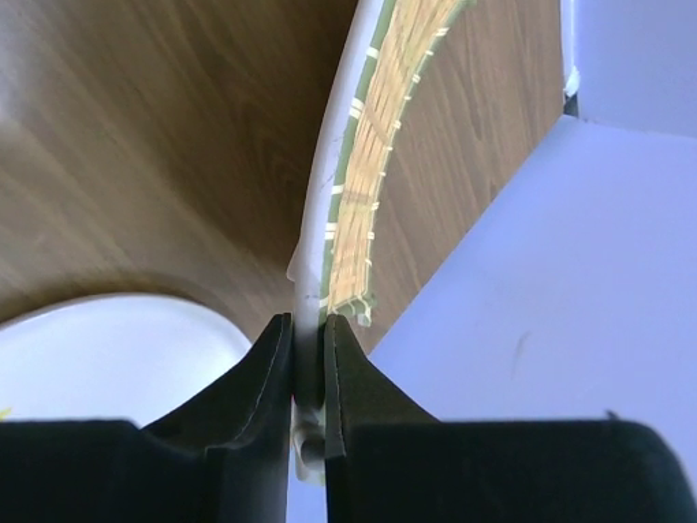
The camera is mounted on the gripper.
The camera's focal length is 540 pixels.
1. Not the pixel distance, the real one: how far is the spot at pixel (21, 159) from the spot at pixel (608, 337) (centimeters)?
39.4 centimeters.
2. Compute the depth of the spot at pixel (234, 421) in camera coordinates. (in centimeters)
7.6 centimeters.
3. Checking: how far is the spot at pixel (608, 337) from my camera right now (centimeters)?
40.7 centimeters.
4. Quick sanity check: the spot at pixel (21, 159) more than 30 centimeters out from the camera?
No.
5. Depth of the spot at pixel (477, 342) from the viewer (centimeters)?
43.8 centimeters.
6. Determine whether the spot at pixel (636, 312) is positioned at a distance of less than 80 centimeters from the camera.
Yes.
